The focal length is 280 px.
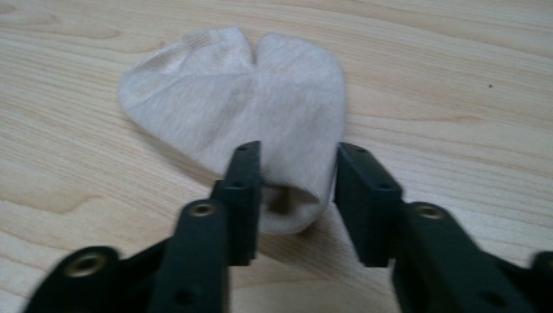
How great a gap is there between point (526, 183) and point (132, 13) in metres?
0.239

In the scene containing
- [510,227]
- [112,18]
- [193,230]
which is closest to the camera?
[193,230]

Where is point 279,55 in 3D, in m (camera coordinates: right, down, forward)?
(0.002, -0.051, 0.144)

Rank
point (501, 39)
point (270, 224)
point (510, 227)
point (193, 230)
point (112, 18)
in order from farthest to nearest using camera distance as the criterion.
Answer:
point (112, 18) > point (501, 39) > point (510, 227) > point (270, 224) > point (193, 230)

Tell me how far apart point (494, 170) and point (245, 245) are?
0.403ft

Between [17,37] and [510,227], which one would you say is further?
[17,37]

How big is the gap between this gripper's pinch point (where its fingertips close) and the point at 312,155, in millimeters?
15

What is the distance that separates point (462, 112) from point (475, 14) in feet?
0.245

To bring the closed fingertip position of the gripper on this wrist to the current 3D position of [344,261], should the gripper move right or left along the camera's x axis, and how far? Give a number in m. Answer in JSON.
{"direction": "right", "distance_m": 0.019}

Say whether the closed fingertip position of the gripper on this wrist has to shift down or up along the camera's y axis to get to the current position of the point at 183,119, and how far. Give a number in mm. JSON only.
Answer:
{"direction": "up", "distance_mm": 22}

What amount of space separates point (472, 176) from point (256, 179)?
0.352 feet

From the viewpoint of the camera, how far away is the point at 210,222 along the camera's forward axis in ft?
0.212

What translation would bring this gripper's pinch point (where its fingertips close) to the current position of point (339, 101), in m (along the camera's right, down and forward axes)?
(0.019, -0.031, 0.013)

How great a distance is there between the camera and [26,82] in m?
0.164

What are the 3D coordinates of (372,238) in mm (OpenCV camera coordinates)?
(25, 22, 74)

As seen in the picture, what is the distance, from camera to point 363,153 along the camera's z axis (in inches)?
3.57

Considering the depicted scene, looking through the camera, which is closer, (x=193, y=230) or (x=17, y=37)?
(x=193, y=230)

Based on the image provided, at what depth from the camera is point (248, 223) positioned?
0.239 ft

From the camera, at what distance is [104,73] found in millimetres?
164

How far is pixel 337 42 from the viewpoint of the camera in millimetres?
166

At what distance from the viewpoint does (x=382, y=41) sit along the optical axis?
16.5cm

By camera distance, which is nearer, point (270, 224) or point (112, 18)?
point (270, 224)

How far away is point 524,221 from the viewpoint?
0.119 meters

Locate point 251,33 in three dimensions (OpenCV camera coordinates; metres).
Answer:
(-0.015, -0.075, 0.172)

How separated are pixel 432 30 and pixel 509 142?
0.255 ft

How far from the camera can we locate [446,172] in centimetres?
13.0

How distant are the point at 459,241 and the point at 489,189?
88 millimetres
